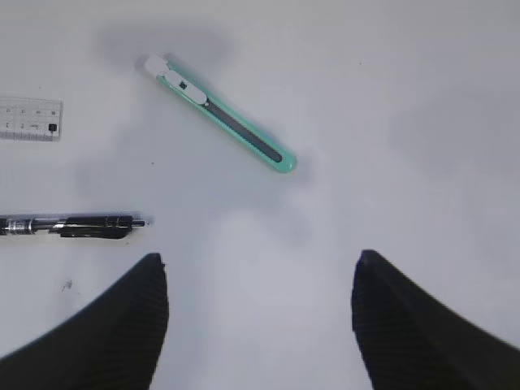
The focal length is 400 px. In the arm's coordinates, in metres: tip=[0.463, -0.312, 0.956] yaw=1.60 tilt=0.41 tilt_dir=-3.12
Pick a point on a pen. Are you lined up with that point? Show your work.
Pen: at (100, 227)
Going straight down, the gripper lands at: (252, 210)
Offset right in the image ≈ -0.103 m
Offset up in the image ≈ -0.010 m
Image right, in the arm's axes = (cos(yaw), sin(yaw)) = (cos(1.60), sin(1.60)) = (-0.029, 1.000)
Image up, in the arm's axes = (-sin(yaw), cos(yaw)) = (-1.000, -0.029)
Move = offset right * image right + offset up * image up = -0.103 * (-0.029, 1.000) + (-0.010) * (-1.000, -0.029) = (0.013, -0.103) m
New position = tip + move = (0.463, -0.312) + (0.013, -0.103) = (0.476, -0.415) m
Length of the move = sqrt(0.013^2 + (-0.103)^2) = 0.104 m
Lined up (within 0.02 m)? 0.104 >= 0.02, so no
